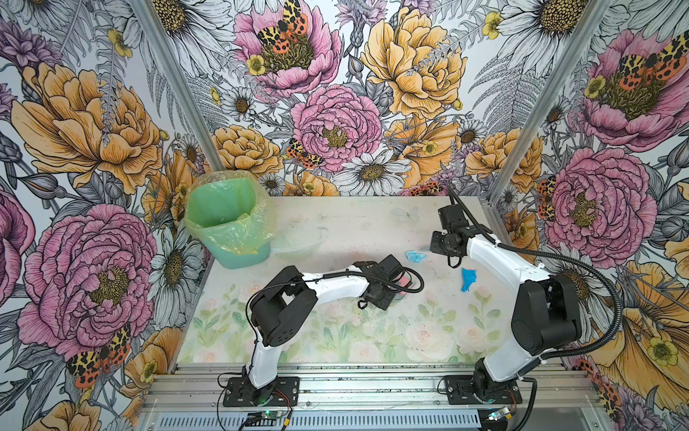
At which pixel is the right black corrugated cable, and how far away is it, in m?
(585, 265), 0.473 m
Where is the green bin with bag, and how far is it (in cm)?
(233, 212), 100.0 cm
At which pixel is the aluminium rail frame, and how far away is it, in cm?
(338, 396), 74.8 cm
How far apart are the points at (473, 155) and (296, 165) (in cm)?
72.7
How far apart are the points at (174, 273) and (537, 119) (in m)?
1.323
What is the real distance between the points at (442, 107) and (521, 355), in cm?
78.4
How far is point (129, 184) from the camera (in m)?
0.685
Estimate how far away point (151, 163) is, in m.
0.754
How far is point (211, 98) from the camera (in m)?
0.911
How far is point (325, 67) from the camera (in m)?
0.852
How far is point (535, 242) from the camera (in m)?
1.007
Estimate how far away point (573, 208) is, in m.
0.837
